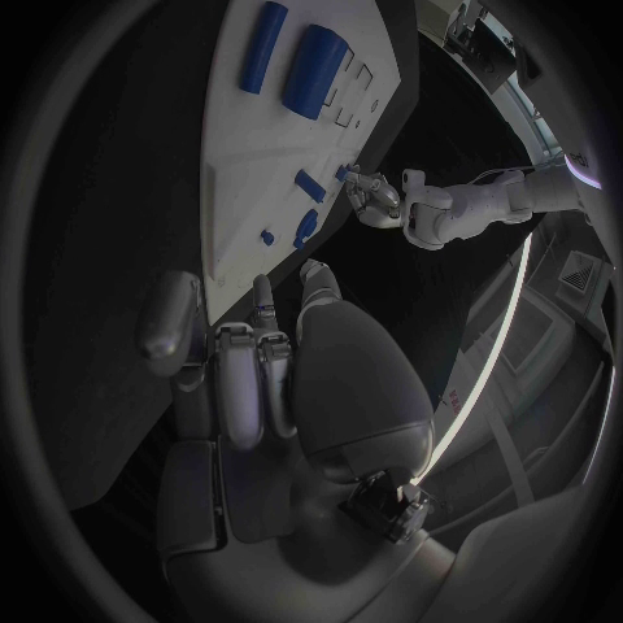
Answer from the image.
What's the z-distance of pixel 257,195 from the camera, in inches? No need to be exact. It's 6 inches away.
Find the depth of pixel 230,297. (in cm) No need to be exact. It's 26 centimeters away.
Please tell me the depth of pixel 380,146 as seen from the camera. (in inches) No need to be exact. It's 17 inches away.
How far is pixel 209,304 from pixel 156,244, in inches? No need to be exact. Somewhere around 5 inches.
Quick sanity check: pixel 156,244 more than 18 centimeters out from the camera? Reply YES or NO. NO
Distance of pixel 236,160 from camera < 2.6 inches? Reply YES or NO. NO
